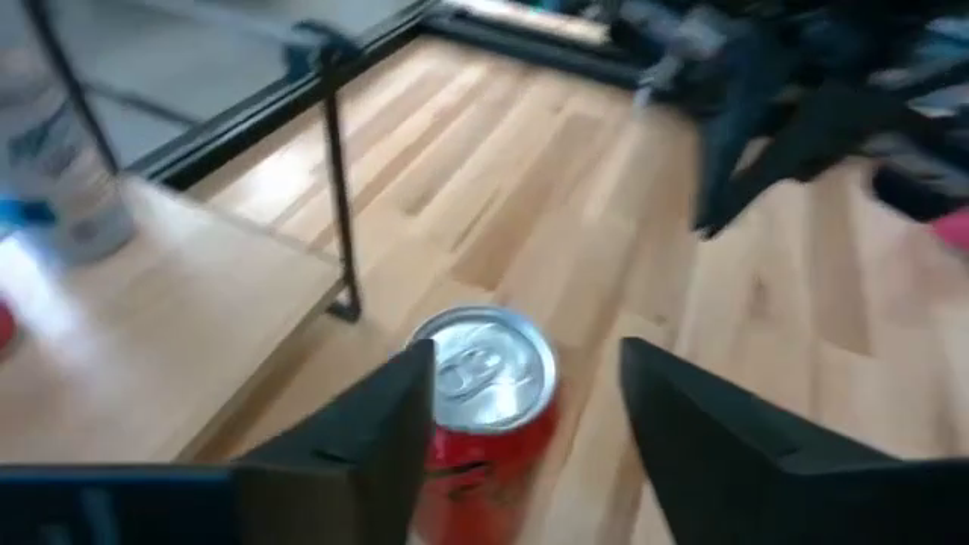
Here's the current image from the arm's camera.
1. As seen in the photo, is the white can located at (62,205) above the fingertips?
yes
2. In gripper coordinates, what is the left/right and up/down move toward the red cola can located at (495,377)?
left 0.8 cm / down 3.4 cm
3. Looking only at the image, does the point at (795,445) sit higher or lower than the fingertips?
lower
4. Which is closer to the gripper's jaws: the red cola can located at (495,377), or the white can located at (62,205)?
red cola can
